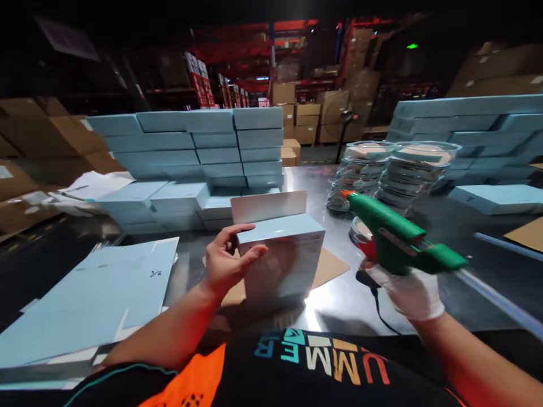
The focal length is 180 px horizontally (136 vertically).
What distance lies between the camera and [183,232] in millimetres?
628

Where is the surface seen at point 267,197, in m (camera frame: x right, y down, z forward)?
(-0.007, -0.013, 0.300)

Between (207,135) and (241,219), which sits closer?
(241,219)

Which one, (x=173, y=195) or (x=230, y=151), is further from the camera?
(x=230, y=151)

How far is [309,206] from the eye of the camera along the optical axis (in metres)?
1.018

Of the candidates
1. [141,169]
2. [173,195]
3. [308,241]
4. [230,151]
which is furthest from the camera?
[141,169]

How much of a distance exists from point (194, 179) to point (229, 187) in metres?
0.133

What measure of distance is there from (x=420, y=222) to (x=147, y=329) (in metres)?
0.914

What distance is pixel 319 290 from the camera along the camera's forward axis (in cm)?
42.5

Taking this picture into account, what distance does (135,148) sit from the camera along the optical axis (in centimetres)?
60.1

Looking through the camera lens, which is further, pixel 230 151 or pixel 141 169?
pixel 141 169

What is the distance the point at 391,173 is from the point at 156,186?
0.810 meters

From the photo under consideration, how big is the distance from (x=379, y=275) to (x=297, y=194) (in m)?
0.195

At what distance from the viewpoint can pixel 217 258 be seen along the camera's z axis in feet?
0.848

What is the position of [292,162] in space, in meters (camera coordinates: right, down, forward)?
(0.203, -0.544, 1.813)

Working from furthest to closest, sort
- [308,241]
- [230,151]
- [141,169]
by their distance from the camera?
[141,169], [230,151], [308,241]

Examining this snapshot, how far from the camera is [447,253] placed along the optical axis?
195mm

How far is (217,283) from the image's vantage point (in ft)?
0.829

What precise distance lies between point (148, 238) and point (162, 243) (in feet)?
0.561

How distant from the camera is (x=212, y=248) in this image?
0.858ft

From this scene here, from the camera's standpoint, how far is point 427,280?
0.239m

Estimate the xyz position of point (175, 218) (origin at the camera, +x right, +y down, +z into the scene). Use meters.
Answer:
(-0.314, 0.065, 0.578)

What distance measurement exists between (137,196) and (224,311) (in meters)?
0.495
